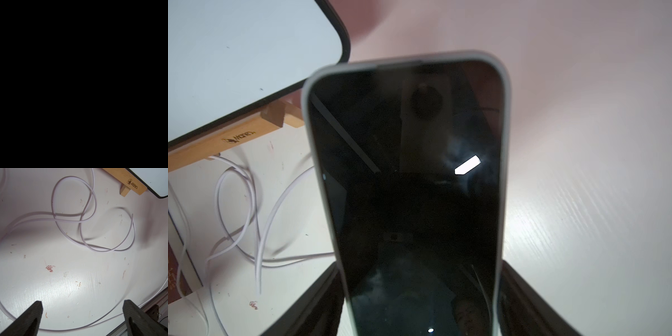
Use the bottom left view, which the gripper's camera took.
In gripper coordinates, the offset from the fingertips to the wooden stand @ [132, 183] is 4 inches to the right, 5 inches up and 8 inches forward.
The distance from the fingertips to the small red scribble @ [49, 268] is 5 inches.
